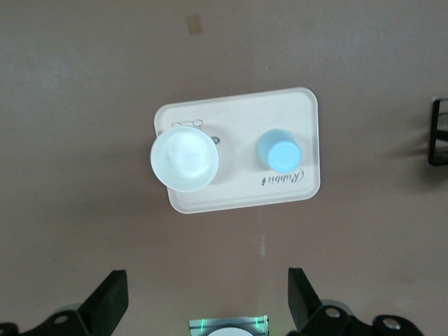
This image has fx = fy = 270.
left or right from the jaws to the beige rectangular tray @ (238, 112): right
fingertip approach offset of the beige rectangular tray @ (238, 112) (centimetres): 36.1
